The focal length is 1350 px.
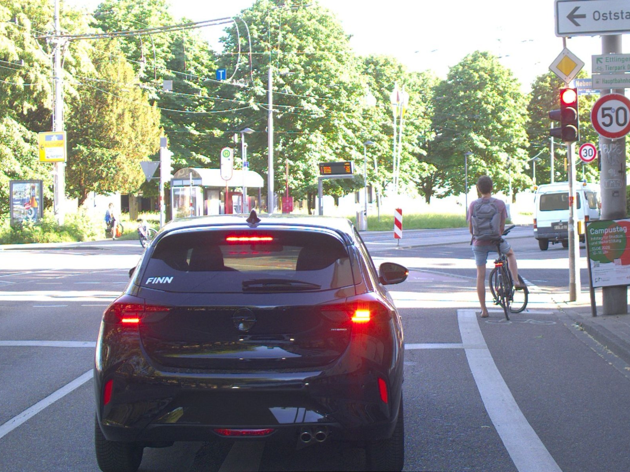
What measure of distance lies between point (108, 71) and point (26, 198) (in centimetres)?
865

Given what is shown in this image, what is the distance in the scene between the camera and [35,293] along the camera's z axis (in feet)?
74.0

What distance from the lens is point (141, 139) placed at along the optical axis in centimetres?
6336

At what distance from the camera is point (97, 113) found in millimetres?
64112

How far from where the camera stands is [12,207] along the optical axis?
62.9 meters

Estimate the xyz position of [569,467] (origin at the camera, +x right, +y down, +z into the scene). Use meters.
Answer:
(1.48, 1.34, 7.82)

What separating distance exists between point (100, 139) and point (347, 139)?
19614 millimetres

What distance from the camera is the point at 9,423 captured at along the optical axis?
9456 millimetres

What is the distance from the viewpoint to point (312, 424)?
6890 mm

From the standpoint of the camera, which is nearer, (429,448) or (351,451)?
(351,451)

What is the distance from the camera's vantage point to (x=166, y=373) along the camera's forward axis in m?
6.92

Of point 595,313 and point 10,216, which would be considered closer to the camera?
point 595,313

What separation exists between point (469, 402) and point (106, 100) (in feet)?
181

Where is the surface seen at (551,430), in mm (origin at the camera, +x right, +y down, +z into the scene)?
(1603, 1311, 9126)

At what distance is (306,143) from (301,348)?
71.3m

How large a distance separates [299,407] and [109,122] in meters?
58.5

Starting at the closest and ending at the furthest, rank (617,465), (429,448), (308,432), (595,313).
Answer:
(308,432) → (617,465) → (429,448) → (595,313)

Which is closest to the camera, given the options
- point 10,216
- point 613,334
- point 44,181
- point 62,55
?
point 613,334

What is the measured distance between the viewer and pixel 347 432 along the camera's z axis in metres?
6.91

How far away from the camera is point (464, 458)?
817 centimetres

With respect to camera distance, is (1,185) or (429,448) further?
(1,185)

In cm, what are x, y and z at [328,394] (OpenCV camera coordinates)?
(7, 81, 696)

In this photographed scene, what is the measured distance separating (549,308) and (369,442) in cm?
1323
